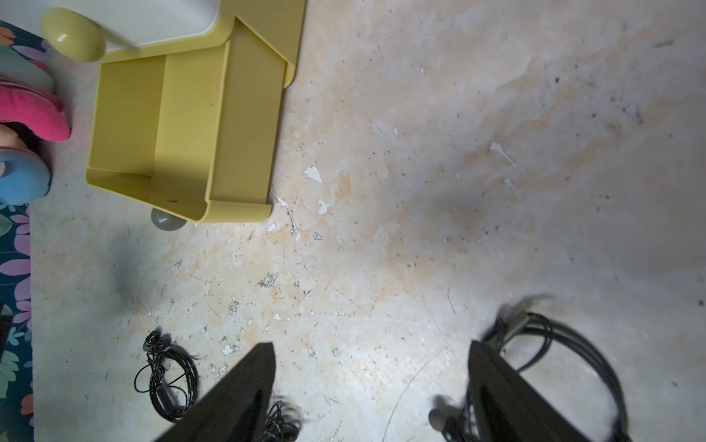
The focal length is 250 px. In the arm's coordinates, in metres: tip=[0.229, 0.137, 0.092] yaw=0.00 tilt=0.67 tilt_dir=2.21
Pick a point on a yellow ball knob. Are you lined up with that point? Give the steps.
Yellow ball knob: at (72, 34)
Spot straight below the gripper: (418, 300)
Error right in the picture ~ -0.200 m
Error up in the picture ~ 0.163 m
Picture right, in the arm's axes = (cos(yaw), sin(yaw)) = (cos(0.00), sin(0.00)) = (1.000, 0.000)
Picture up, in the arm's axes = (-sin(yaw), cos(yaw)) = (0.000, 1.000)
Move = error right * picture right + error up * picture up = -0.200 * (1.000, 0.000) + 0.163 * (0.000, 1.000) = (-0.200, 0.163) m
Goal = tip + move = (0.229, 0.137) + (-0.200, 0.163) = (0.029, 0.300) m
Distance to move = sqrt((-0.200)**2 + 0.163**2) = 0.258 m
Lined up (within 0.02 m)? 0.258 >= 0.02, so no
